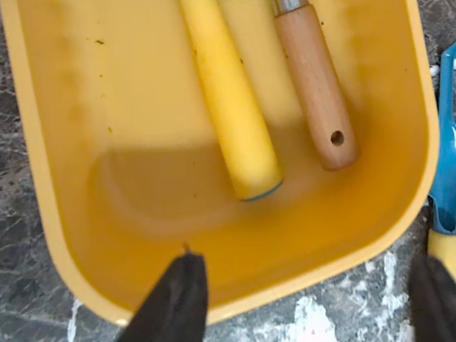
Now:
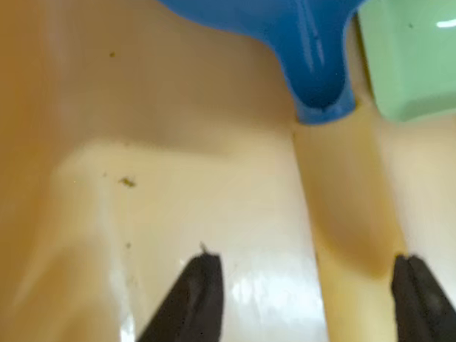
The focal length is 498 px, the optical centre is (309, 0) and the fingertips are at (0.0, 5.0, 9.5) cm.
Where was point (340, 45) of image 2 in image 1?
out of view
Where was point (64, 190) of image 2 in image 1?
[69, 42]
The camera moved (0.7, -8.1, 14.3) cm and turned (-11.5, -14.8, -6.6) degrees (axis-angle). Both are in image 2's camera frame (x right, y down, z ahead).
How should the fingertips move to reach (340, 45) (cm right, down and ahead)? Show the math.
In image 1: out of view, so can't triangulate
Depth ≈ 10.1 cm
Right of the camera = (x − centre x) × depth ÷ focal length = (340 − 309) × 10.1 ÷ 498 = 0.6 cm
Down from the camera = (y − centre y) × depth ÷ focal length = (45 − 0) × 10.1 ÷ 498 = 0.9 cm
Offset = (right, down, depth) − fingertips = (0.6, 0.9, 10.1) − (0.0, 5.0, 9.5) = (0.6, -4.1, 0.6) cm
Between the fingers? no
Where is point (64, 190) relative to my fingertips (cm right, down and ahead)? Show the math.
In image 1: (69, 42)
Lens distortion: small
With the camera's turn undone = (69, 42) rotated by (11.5, 14.8, 6.6) degrees = (214, -77)
Parallax in y = -77 − 190 = -267 px
Pixels from centre = -77 − 0 = -77 px
Depth = (focal length × move down − pixels from centre × move ahead) ÷ parallax = (498 × (-8.1) − (-77) × 14.3) ÷ (-267) = (-4033.8 − (-1101.1)) ÷ (-267) = -2932.7 ÷ (-267) = 11.0 cm
Right of the camera ≈ -5.4 cm
Down from the camera ≈ 3.9 cm
Offset = (right, down, depth) − fingertips = (-5.4, 3.9, 11.0) − (0.0, 5.0, 9.5) = (-5.4, -1.1, 1.5) cm
Between the fingers? no
